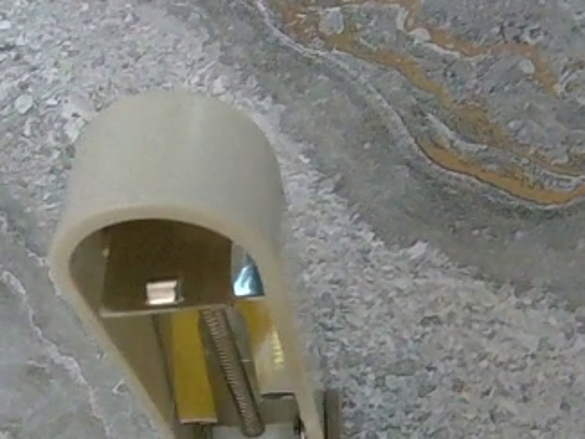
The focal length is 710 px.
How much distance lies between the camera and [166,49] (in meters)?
0.145

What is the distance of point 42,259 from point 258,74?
56 mm

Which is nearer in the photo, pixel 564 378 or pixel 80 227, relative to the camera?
pixel 80 227

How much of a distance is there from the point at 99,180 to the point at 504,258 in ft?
0.281

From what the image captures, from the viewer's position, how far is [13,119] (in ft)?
0.477

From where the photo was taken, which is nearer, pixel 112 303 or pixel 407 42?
pixel 112 303

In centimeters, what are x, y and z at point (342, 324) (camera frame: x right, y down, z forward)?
(0.9, 1.9, 12.7)

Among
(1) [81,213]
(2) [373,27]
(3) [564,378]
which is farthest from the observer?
(2) [373,27]

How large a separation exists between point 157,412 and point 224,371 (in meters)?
0.010

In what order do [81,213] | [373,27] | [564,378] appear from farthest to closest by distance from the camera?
[373,27], [564,378], [81,213]

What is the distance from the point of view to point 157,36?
146 millimetres

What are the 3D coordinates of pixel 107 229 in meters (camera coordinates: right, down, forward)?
(-0.019, 0.001, 0.070)

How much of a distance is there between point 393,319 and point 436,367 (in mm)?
11

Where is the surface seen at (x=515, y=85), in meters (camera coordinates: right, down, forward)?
(0.041, -0.024, 0.135)

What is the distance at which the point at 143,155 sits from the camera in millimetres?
63

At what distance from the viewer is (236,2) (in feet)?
0.479

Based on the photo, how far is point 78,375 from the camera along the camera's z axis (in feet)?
0.427

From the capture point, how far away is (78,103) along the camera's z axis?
0.145 m

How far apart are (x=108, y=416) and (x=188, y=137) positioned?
0.081m

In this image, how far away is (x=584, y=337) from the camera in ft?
0.400

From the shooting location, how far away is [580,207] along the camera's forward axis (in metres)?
0.128

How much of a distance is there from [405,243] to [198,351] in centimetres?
5.4

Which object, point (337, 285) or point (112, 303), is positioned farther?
point (337, 285)
